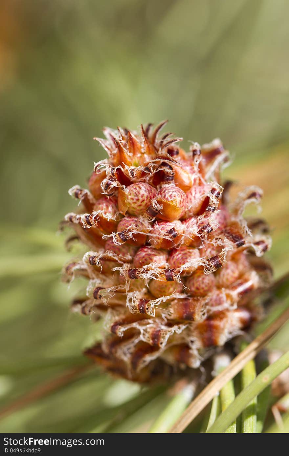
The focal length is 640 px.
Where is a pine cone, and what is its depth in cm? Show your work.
Position in the image: (166, 255)
Edges: (158, 125), (173, 373)
Size in the image = √((173 - 158)² + (373 - 125)²) = 248 px
True size ≈ 2.5 cm
Depth = focal length · true size / size in the image = 640 · 2.5 / 248 = 6.5 cm
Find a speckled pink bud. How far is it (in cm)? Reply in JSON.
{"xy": [136, 198], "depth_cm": 6.3}
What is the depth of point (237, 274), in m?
0.068
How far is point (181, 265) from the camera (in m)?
0.064
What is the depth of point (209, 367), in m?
0.073
